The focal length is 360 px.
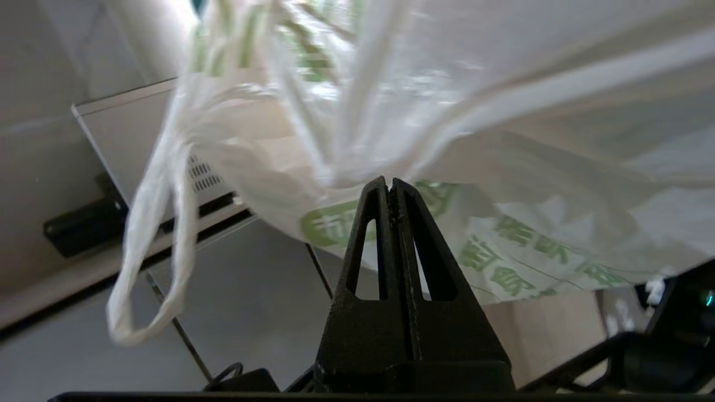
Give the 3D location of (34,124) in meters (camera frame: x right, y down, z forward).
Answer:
(-0.919, -0.203, 1.018)

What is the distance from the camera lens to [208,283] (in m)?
0.829

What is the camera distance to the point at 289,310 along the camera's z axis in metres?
0.942

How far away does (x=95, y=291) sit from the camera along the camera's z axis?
75.1 centimetres

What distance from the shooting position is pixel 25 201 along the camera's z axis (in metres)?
1.011

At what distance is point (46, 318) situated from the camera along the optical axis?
69.3 cm

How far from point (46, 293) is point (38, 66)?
66.1cm

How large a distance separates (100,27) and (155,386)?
1032 mm

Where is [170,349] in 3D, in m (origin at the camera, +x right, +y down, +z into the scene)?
(-0.417, 0.333, 0.786)

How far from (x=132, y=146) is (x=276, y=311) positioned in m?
0.534

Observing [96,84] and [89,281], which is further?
[96,84]

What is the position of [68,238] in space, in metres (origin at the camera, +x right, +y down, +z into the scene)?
(-0.802, 0.114, 0.986)

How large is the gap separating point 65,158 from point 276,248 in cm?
71.6

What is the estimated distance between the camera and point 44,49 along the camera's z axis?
1020mm

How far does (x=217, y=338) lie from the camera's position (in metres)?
0.838

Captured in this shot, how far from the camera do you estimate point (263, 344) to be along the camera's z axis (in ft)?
2.953

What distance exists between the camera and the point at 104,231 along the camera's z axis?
40.76 inches

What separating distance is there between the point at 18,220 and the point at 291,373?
866 millimetres

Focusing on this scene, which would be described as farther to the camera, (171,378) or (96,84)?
(96,84)

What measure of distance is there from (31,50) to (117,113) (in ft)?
1.426

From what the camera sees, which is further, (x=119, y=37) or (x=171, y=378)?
(x=119, y=37)
